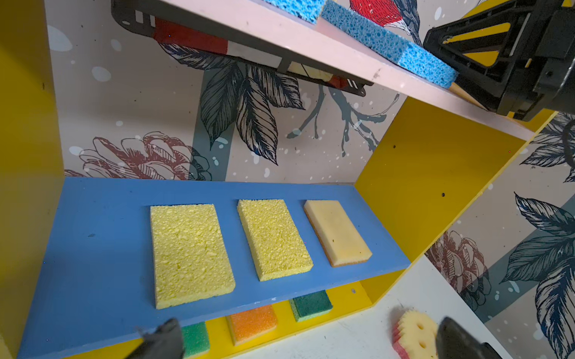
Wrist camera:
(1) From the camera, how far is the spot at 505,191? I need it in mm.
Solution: 615 mm or so.
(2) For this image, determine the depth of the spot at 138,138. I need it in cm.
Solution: Roughly 52.2 cm.
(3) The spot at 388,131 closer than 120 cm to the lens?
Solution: Yes
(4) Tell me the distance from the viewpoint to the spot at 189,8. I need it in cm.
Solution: Roughly 10.5 cm.
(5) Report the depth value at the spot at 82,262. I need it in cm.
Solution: 27.1 cm, roughly.
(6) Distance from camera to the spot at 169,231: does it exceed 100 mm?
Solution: Yes
